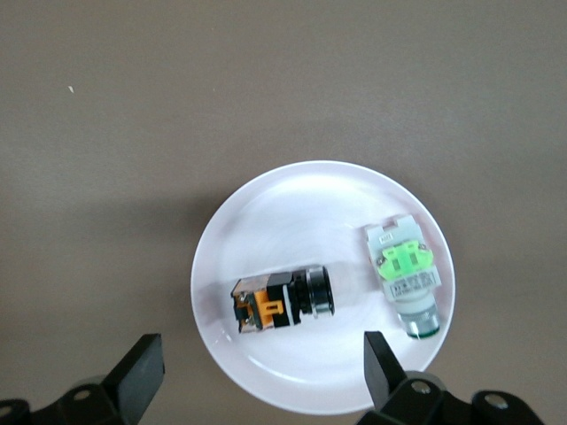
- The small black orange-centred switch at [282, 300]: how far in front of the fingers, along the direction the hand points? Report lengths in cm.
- Approximately 6 centimeters.
